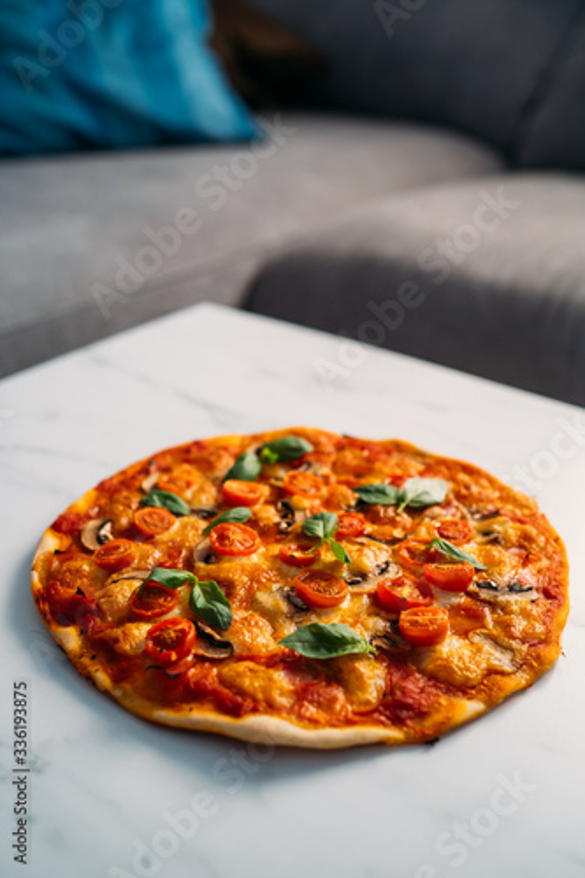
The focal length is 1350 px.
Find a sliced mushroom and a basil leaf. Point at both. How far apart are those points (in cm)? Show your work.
Sliced mushroom: at (503, 590), depth ≈ 76.9 cm
Basil leaf: at (325, 641), depth ≈ 71.5 cm
Difference in the image plane ≈ 10.5 cm
Depth difference = 76.9 - 71.5 = 5.4 cm
Straight-line distance = √(difference in the image plane² + depth difference²) = √(10.5² + 5.4²) = 11.8 cm
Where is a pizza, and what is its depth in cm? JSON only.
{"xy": [306, 587], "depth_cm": 75.6}
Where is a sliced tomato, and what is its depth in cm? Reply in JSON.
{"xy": [320, 589], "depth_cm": 76.2}
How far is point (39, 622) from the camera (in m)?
0.764
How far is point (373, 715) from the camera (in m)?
0.695
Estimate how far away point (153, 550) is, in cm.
80.3
